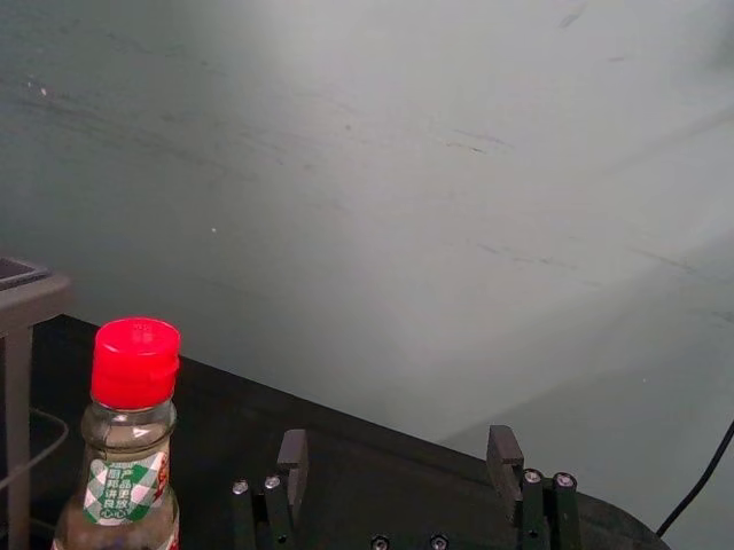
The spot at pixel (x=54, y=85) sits 71.0 cm from the camera.
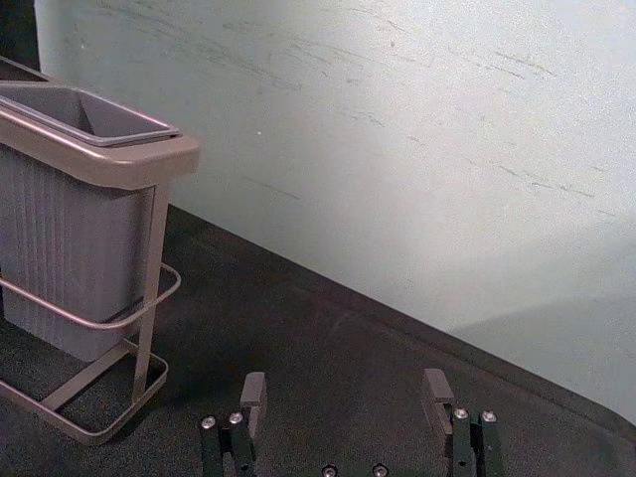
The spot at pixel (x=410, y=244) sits 69.8 cm from the camera.
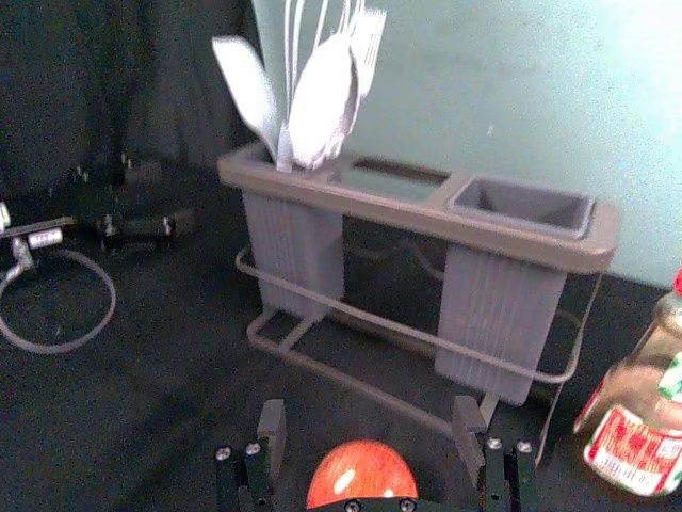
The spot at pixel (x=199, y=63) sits 82.0 cm from the camera.
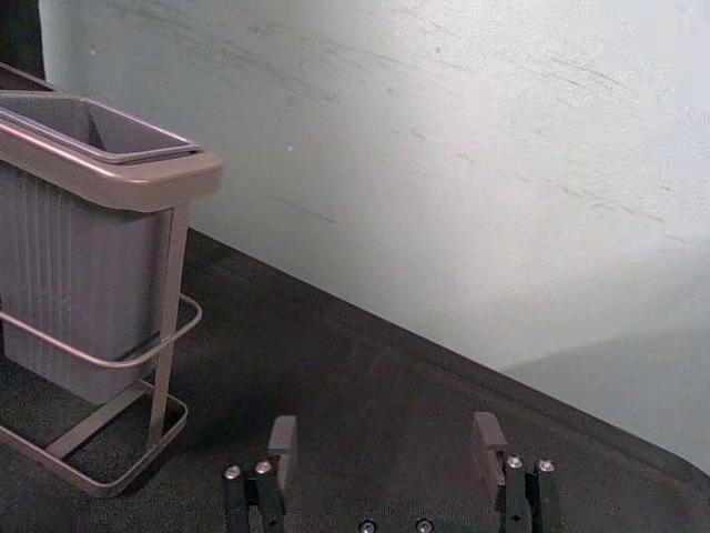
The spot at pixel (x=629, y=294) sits 63.0 cm from the camera.
